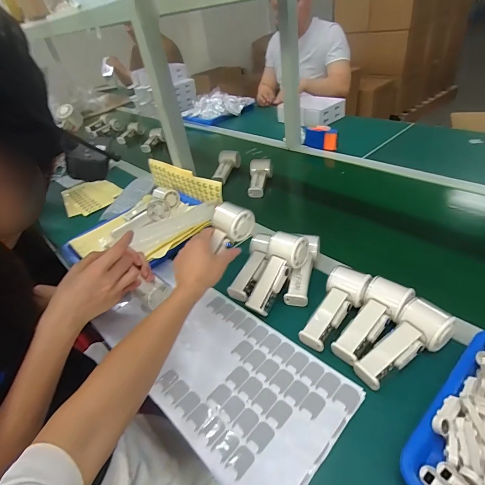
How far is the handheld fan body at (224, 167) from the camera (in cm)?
101.3
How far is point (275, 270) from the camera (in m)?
0.534
